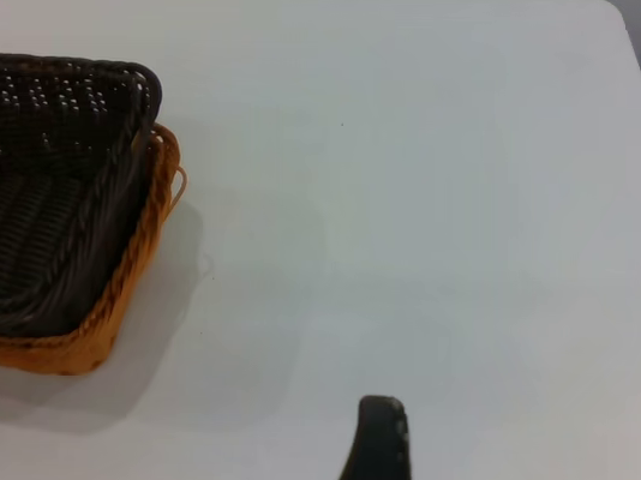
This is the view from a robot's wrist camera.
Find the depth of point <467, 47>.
About 67.9 cm.
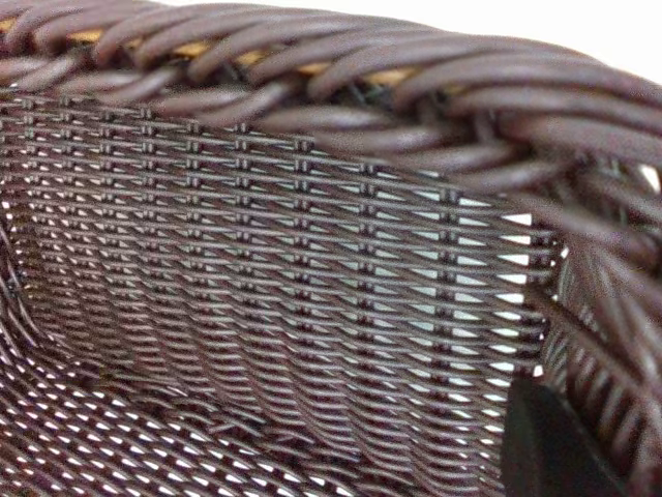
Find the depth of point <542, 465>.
About 9.4 cm.
